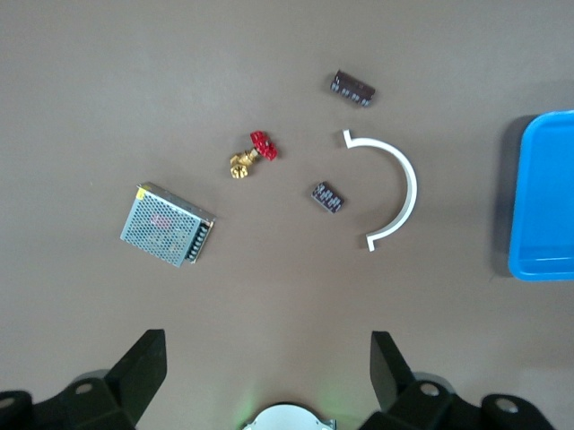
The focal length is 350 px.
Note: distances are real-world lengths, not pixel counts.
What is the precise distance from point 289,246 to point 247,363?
0.850 ft

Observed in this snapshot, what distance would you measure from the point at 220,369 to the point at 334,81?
22.26 inches

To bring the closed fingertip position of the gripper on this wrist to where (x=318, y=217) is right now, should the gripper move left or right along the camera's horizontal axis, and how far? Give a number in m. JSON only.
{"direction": "right", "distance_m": 0.059}

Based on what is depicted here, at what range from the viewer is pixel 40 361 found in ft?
2.308

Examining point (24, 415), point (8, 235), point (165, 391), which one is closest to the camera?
point (24, 415)

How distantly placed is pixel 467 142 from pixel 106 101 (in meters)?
0.571

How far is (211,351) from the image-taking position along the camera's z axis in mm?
673

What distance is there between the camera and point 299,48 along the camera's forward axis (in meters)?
0.510

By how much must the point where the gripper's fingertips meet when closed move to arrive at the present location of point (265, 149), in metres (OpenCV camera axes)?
(-0.026, -0.165, 0.350)

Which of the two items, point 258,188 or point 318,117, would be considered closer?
point 318,117

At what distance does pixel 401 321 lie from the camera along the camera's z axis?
2.062 feet

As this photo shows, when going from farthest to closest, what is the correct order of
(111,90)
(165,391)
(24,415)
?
(165,391)
(111,90)
(24,415)

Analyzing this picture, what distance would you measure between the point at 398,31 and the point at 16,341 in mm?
896

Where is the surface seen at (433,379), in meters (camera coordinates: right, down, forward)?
(0.275, 0.307, 0.659)

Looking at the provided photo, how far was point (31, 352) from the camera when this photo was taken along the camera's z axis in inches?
27.47

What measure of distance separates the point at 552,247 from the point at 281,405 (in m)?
0.566

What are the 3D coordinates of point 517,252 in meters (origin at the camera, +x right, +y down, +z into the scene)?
(0.359, 0.053, 0.543)

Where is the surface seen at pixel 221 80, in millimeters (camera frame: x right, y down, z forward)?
(-104, -212, 529)

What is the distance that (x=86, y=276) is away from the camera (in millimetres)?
641

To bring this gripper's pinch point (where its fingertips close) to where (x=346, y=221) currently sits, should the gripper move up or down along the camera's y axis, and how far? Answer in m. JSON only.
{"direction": "up", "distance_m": 0.057}

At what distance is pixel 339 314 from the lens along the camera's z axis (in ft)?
2.076

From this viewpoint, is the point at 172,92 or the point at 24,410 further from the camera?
the point at 172,92

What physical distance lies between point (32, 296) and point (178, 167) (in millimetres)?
396

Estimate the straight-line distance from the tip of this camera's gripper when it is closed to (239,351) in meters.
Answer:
0.547

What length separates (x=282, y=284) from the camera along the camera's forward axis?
622 mm

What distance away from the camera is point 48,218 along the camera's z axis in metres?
0.612

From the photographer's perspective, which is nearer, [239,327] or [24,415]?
[24,415]
